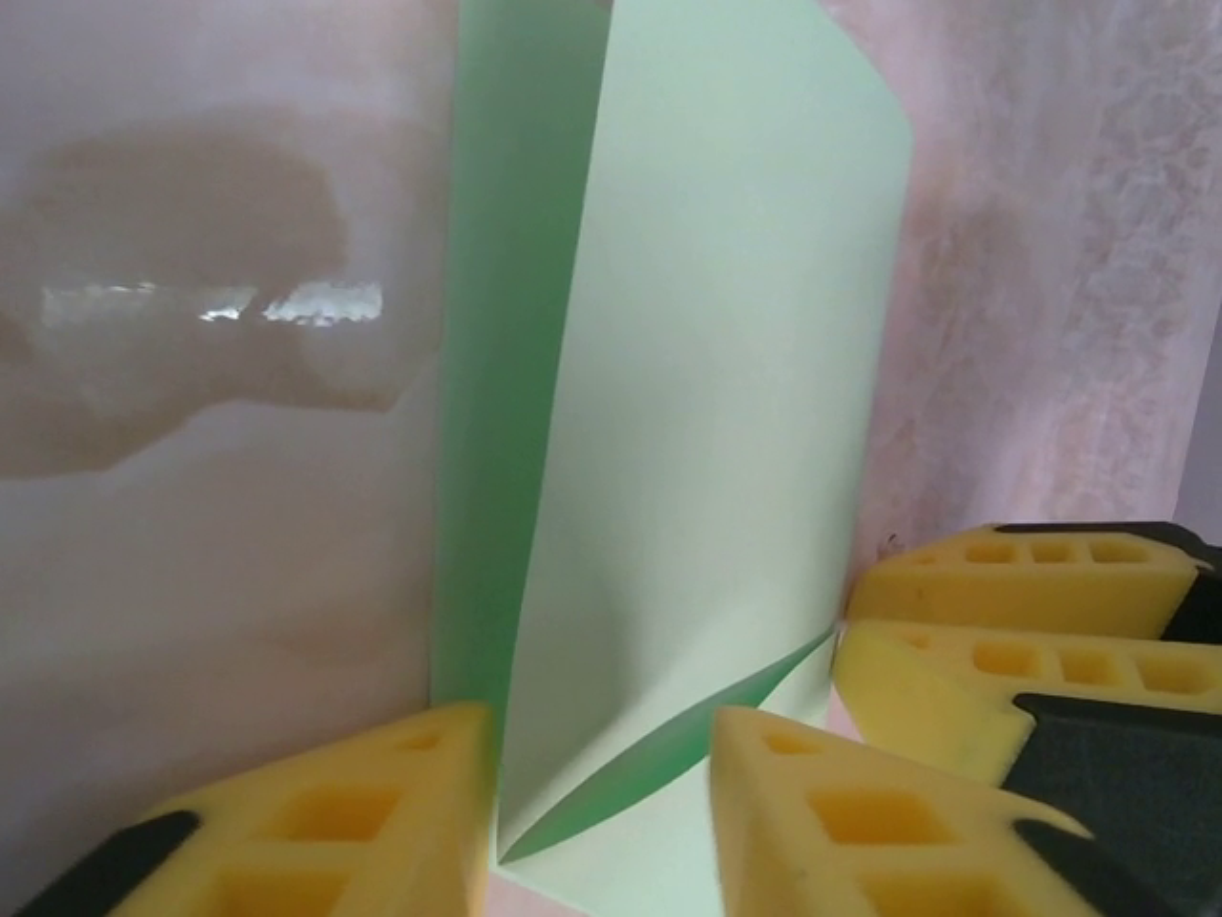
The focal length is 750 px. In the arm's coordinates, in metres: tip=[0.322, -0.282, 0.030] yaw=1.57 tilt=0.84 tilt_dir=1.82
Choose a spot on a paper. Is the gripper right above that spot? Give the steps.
Paper: pixel (669, 587)
Spot straight below the gripper: (580, 725)
Gap right in the picture ≈ 0.017 m
Gap up in the picture ≈ 0.014 m
Picture right, in the arm's axes = (cos(yaw), sin(yaw)) = (cos(1.57), sin(1.57)) = (0.001, 1.000)
Picture up, in the arm's axes = (-sin(yaw), cos(yaw)) = (-1.000, 0.001)
Move = gap right · picture right + gap up · picture up = 0.017 · (0.001, 1.000) + 0.014 · (-1.000, 0.001) = (-0.014, 0.017) m
New position = tip + move = (0.322, -0.282) + (-0.014, 0.017) = (0.308, -0.265) m
Distance to move = √((-0.014)² + 0.017²) = 0.022 m
Lined up (within 0.02 m)? 0.022 ≥ 0.02, so no
